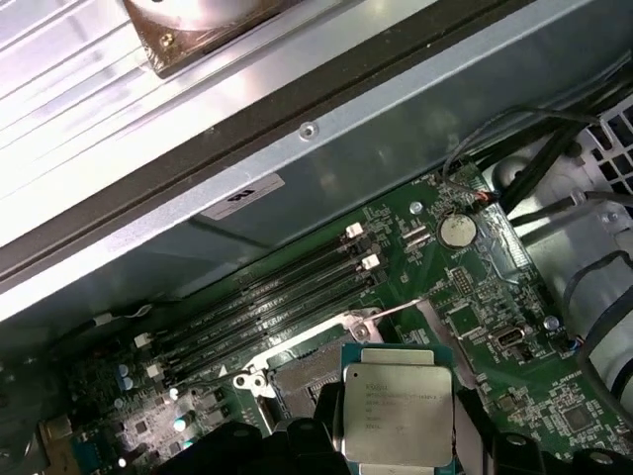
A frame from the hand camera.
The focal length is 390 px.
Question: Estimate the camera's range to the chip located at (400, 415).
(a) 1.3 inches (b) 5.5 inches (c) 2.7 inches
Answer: b

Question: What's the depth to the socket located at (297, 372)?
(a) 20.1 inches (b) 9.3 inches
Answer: b

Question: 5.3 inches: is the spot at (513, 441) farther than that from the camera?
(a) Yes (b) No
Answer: b

